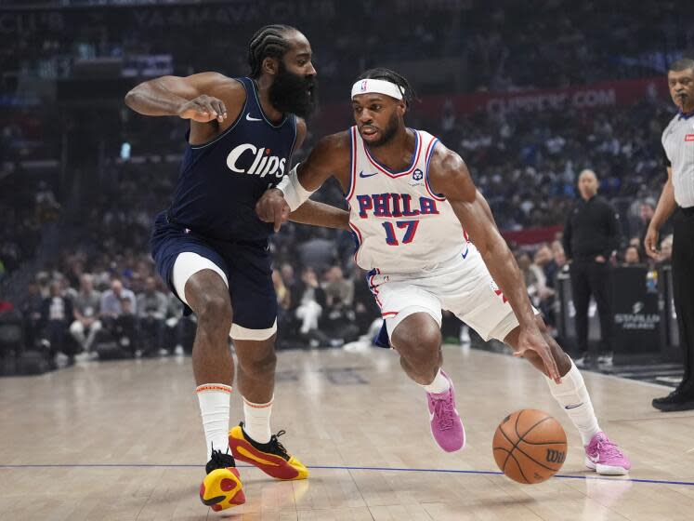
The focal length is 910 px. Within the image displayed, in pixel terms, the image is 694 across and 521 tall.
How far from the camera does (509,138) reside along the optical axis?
2385 centimetres

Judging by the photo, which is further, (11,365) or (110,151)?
(110,151)

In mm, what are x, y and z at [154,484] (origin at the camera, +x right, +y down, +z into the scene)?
(-876, 1018, 4173)

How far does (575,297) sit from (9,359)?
313 inches

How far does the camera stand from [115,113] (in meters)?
25.7

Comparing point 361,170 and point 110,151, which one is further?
point 110,151

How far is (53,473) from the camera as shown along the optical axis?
4591 millimetres

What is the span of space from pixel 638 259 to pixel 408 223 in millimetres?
7387

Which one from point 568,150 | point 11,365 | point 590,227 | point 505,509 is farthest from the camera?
point 568,150

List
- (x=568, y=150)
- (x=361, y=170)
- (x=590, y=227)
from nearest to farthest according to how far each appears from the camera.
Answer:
(x=361, y=170) → (x=590, y=227) → (x=568, y=150)

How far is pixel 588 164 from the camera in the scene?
22171 millimetres

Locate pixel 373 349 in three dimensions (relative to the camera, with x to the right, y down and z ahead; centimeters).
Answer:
(41, 141, 1453)

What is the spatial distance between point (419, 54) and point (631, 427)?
21.8m

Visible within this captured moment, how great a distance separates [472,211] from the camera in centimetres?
386

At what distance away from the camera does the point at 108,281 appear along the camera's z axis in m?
16.4

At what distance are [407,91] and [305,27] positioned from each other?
22447mm

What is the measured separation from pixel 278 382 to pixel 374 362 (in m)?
2.65

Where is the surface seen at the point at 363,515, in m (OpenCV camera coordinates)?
(0.06, 0.94, 3.38)

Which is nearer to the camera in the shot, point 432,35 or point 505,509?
point 505,509

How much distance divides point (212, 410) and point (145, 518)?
471mm

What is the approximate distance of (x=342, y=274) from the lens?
692 inches

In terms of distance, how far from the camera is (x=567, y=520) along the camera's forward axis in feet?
10.2

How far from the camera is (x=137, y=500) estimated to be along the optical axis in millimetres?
3835
